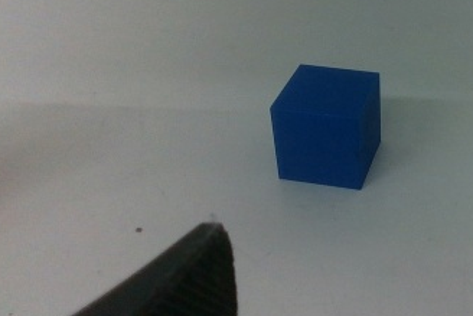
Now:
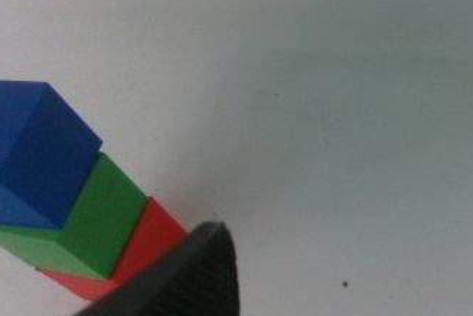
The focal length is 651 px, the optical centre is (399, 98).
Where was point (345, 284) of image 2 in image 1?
[138, 230]
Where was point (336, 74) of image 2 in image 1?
[156, 74]
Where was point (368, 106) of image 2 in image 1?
[185, 95]
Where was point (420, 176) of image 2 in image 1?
[231, 144]
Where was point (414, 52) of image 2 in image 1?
[239, 60]
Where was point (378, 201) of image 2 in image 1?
[183, 163]
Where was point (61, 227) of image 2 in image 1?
out of view
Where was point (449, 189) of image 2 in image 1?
[260, 153]
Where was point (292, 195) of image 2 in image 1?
[86, 161]
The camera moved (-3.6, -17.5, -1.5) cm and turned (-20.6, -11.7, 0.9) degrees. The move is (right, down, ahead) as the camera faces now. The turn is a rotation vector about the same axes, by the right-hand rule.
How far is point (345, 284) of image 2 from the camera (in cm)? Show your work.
Match in image 1: (138, 230)
Lens distortion: small
With the camera's turn undone = (138, 230) rotated by (20.6, 11.7, -0.9) degrees = (285, -5)
Parallax in y = -5 - 284 = -289 px
Pixels from centre = -5 - 98 = -103 px
Depth = (focal length * move down - pixels from centre * move ahead) / parallax = (651 * (-17.5) - (-103) * (-1.5)) / (-289) = (-11392.5 - 154.5) / (-289) = -11547 / (-289) = 40.0 cm
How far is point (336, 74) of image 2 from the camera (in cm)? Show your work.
Match in image 1: (156, 74)
Lens distortion: small
With the camera's turn undone = (156, 74) rotated by (20.6, 11.7, -0.9) degrees = (285, -164)
Parallax in y = -164 - 74 = -238 px
Pixels from centre = -164 - 98 = -262 px
Depth = (focal length * move down - pixels from centre * move ahead) / parallax = (651 * (-17.5) - (-262) * (-1.5)) / (-238) = (-11392.5 - 393) / (-238) = -11785.5 / (-238) = 49.5 cm
